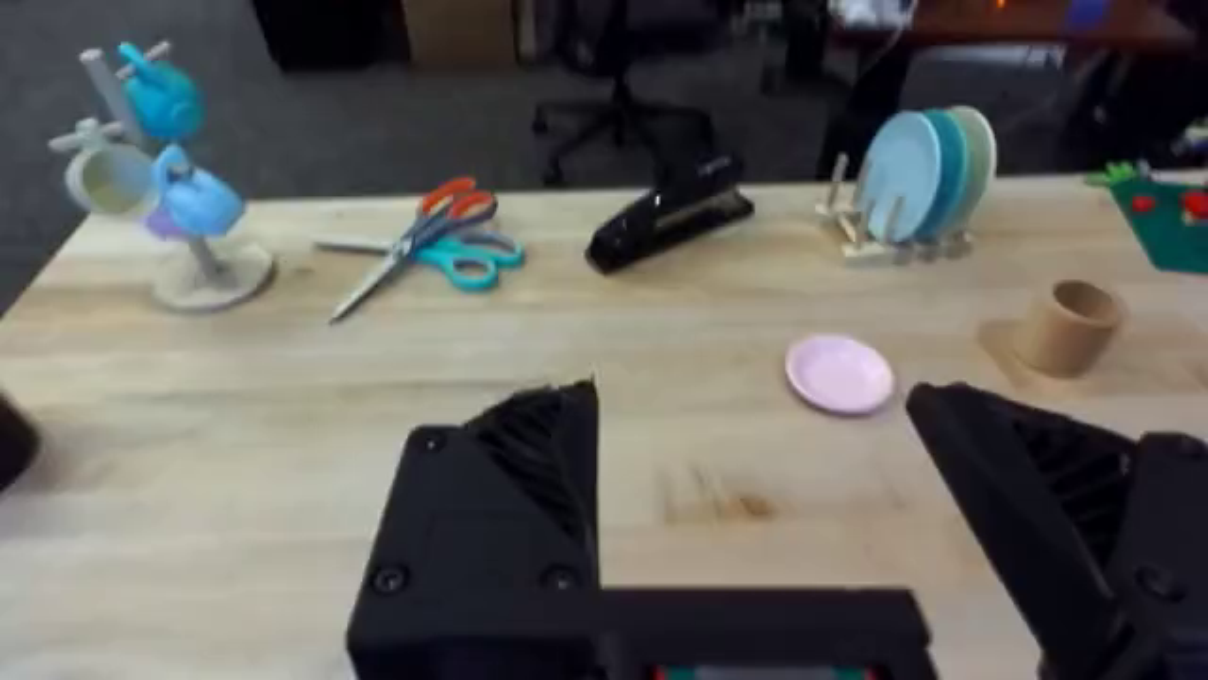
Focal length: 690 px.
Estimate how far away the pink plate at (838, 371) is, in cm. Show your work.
Physical span ~ 8.2 cm
Edge pixels: (786, 374), (893, 374)
Span in the image = 893 - 786 = 107 px
Distance = focal length * physical span / span in the image = 690 * 8.2 / 107 = 52.9 cm
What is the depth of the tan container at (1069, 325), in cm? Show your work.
Physical span ~ 7.7 cm
Edge pixels: (1037, 370), (1096, 285)
Span in the image = sqrt((1096 - 1037)**2 + (370 - 285)**2) = 103 px
Distance = focal length * physical span / span in the image = 690 * 7.7 / 103 = 51.6 cm
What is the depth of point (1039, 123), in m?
2.565
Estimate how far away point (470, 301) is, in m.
0.606
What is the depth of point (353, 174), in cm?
238.4
